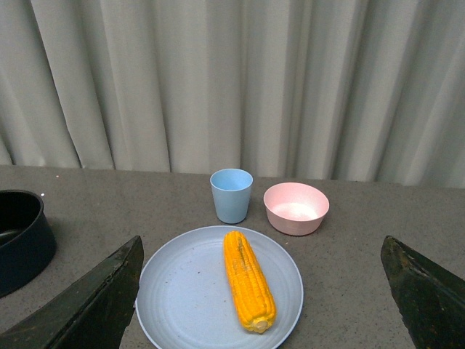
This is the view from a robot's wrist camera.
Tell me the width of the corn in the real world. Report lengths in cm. Maybe 4.7cm.
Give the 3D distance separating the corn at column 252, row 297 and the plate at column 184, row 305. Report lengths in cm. 10.5cm or so.
